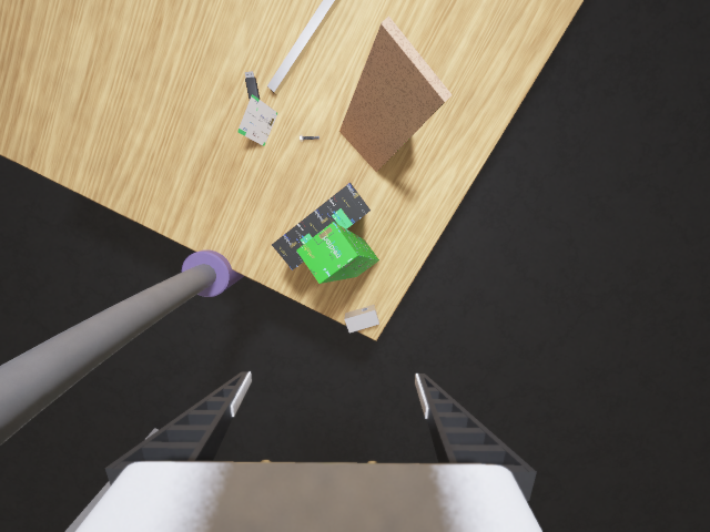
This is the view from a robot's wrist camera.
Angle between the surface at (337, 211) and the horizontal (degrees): 0
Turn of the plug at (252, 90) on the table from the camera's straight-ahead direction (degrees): 10
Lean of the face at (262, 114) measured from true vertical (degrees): 27
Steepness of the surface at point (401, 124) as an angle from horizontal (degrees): 71
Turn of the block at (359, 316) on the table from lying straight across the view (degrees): 18
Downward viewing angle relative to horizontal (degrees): 76
